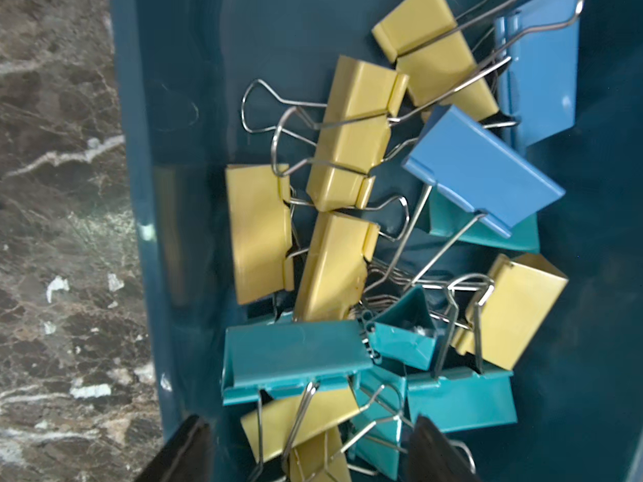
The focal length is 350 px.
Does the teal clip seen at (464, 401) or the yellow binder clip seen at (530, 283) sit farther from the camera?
the teal clip
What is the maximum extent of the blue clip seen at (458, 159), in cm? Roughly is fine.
5 centimetres
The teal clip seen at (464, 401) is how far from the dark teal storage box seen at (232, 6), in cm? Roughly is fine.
19 centimetres
